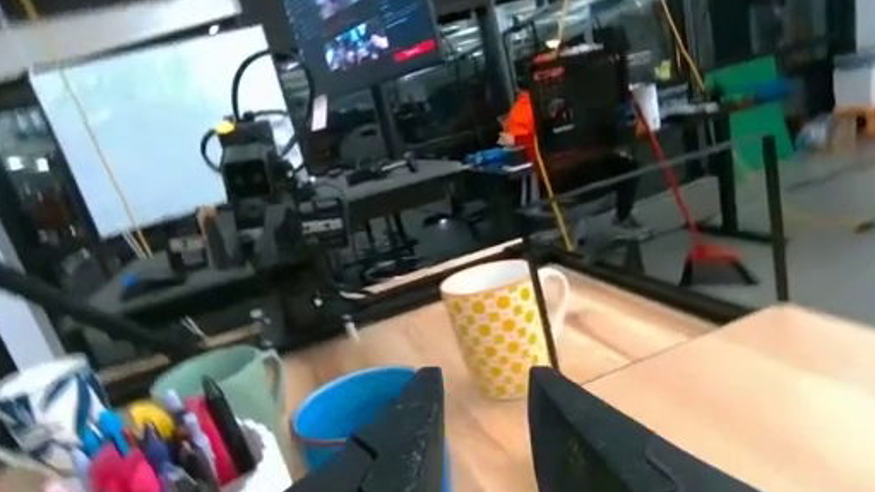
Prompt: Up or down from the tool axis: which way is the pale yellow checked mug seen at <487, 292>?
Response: For pointing at the pale yellow checked mug seen at <487, 292>, the required vertical shift in the gripper's frame is down.

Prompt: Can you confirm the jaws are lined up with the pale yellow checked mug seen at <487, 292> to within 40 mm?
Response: nope

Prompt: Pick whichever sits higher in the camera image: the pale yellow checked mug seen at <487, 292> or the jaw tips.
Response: In the camera image, the pale yellow checked mug seen at <487, 292> appears higher than the jaw tips.

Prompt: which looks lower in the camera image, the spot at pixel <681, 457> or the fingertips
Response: In the camera image, the spot at pixel <681, 457> appears lower than the fingertips.

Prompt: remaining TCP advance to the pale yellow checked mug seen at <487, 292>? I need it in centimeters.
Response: Depth-wise, along the approach, the pale yellow checked mug seen at <487, 292> lies in front of the fingers by 32.3 cm.

